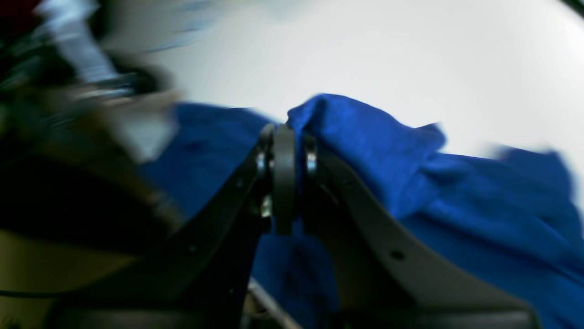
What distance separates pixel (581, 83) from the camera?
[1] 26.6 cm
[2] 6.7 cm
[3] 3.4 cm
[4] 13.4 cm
1
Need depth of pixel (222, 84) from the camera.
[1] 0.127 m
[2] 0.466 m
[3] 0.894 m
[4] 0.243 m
2
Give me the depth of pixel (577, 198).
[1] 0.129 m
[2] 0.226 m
2
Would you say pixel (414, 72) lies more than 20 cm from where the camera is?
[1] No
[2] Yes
2
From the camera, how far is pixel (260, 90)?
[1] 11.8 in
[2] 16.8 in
2
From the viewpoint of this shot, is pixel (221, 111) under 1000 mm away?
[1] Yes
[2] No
1
